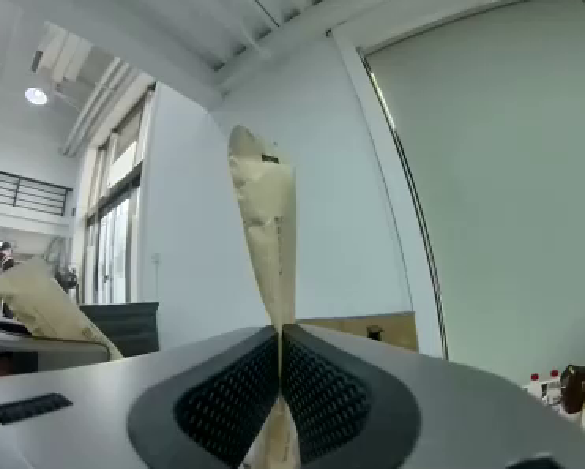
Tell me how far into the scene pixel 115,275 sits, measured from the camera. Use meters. approximately 3.006 m
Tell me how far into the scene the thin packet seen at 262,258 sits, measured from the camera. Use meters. approximately 0.109 m
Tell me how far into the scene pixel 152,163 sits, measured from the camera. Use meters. approximately 2.248 m
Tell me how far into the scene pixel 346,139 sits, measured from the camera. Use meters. approximately 1.163 m
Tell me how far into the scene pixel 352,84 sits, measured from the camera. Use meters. approximately 1.173 m
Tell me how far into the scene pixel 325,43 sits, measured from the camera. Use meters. approximately 1.288 m
